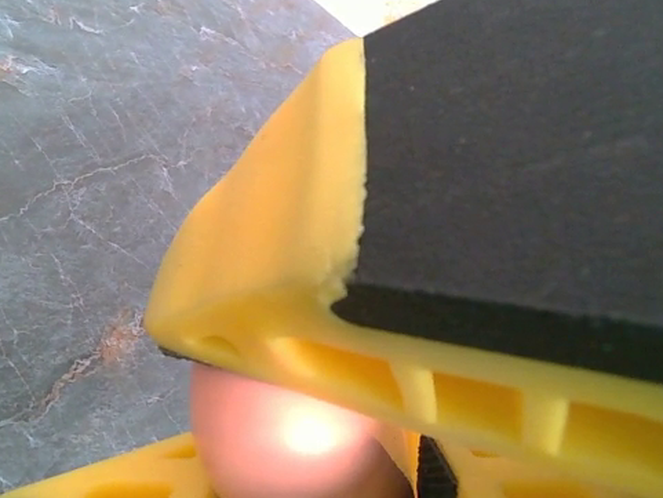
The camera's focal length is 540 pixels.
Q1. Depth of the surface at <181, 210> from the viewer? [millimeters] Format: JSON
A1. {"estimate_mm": 221}

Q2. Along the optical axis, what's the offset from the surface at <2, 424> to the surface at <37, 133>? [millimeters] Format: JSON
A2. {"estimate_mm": 50}

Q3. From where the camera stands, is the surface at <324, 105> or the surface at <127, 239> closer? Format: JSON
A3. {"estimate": "surface at <324, 105>"}

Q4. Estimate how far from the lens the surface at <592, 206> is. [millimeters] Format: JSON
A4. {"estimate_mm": 35}

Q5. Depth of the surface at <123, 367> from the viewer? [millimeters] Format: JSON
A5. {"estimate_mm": 166}

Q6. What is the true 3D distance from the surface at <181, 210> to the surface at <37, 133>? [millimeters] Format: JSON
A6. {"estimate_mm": 59}

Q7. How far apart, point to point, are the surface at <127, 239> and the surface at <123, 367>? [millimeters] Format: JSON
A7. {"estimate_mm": 48}

